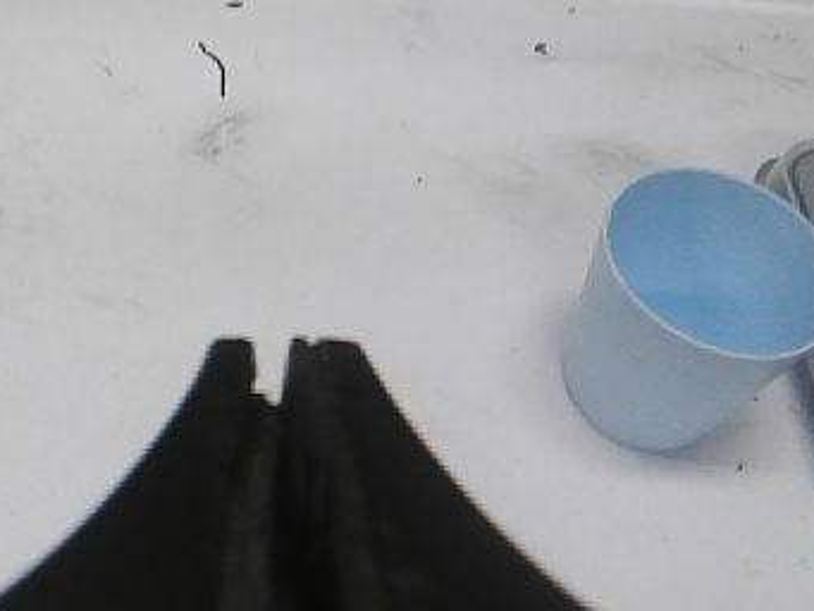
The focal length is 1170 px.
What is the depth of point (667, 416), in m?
0.40
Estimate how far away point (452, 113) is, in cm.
52.2
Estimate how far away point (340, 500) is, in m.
0.09
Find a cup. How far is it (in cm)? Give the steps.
Location: (712, 287)
Edge pixels: (571, 392), (790, 208)
Size in the image = √((790 − 571)² + (392 − 208)²) = 286 px
True size ≈ 9.9 cm
Distance = focal length × true size ÷ size in the image = 1170 × 9.9 ÷ 286 = 40.5 cm
